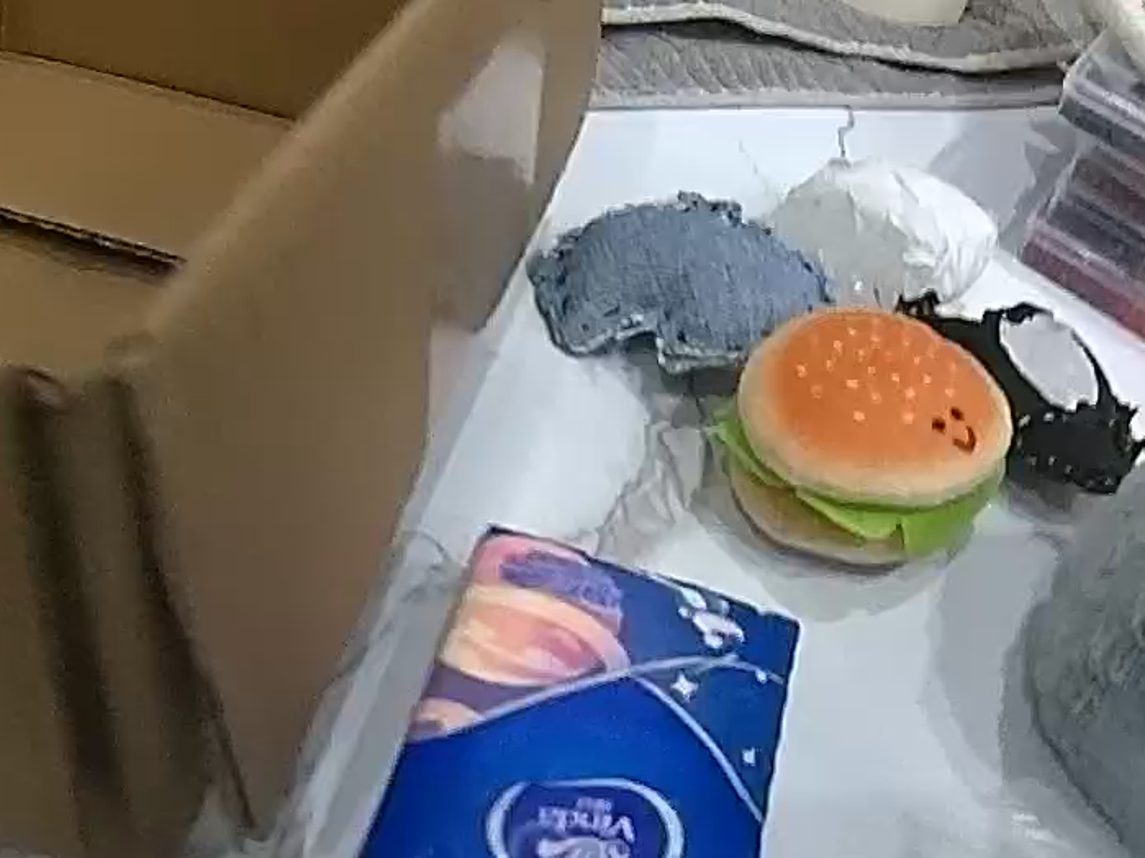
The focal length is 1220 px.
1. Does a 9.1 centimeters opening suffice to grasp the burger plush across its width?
yes
